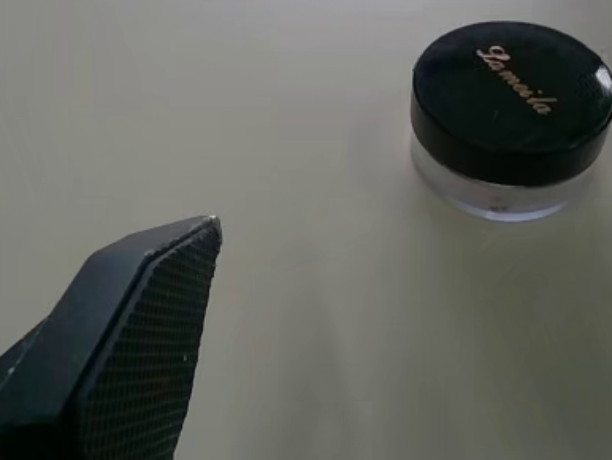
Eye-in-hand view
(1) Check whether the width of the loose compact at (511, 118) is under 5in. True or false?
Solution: true
